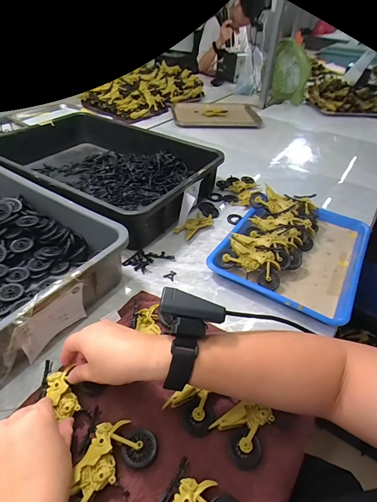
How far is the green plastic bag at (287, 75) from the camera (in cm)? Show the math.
Edge pixels: (290, 37), (278, 104)
Physical span ≈ 30.3 cm
Span in pixels = √((290 - 278)² + (104 - 37)²) = 68 px
Focal length ≈ 300 px
Distance from the camera = focal length · physical span / span in pixels = 300 · 30.3 / 68 = 133.7 cm
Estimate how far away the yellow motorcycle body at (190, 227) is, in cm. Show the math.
Edge pixels: (173, 232), (212, 218)
Physical span ≈ 9.2 cm
Span in pixels = √((212 - 173)² + (232 - 218)²) = 41 px
Distance from the camera = focal length · physical span / span in pixels = 300 · 9.2 / 41 = 67.3 cm
